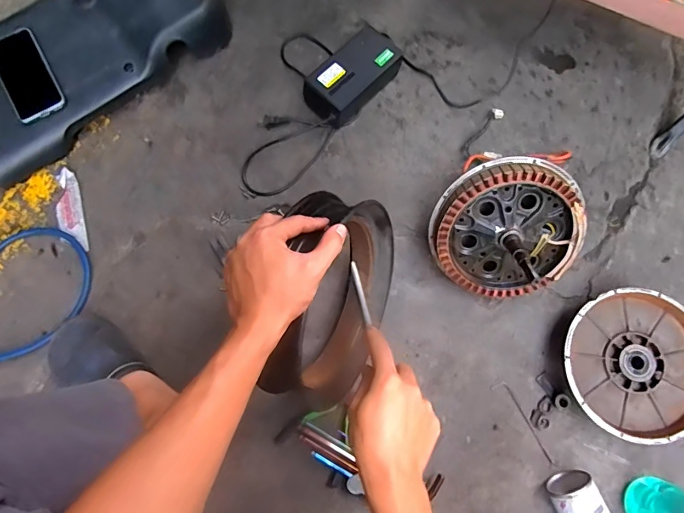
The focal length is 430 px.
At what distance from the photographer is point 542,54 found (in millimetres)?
767

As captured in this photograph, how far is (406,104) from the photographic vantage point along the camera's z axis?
760mm

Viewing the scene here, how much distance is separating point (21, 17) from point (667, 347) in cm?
117.6

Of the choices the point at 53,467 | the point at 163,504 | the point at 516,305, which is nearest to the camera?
the point at 163,504

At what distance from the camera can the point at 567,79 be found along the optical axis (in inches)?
30.04

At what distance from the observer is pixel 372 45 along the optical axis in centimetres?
70.2

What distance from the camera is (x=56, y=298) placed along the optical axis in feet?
2.212

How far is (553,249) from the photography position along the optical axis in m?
0.629

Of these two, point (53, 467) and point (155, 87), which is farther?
point (155, 87)

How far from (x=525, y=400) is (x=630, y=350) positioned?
0.561ft

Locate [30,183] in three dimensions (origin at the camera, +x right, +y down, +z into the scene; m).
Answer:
(-0.521, -0.123, 0.715)

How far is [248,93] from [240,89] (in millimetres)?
17

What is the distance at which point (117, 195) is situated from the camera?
719 millimetres

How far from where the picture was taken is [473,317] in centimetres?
69.0

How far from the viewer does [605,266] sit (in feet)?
2.335

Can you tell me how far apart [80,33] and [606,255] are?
3.111 feet

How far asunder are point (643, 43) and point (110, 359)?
1.039m

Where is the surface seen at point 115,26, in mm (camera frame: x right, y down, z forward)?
(-372, -379, 701)

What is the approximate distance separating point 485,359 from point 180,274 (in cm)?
50.8

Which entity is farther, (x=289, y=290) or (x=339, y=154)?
(x=339, y=154)

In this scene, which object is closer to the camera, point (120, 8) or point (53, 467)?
point (53, 467)

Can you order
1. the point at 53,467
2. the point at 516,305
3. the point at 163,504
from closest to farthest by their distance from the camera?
the point at 163,504 → the point at 53,467 → the point at 516,305

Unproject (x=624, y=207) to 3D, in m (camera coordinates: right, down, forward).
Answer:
(0.481, -0.083, 0.727)
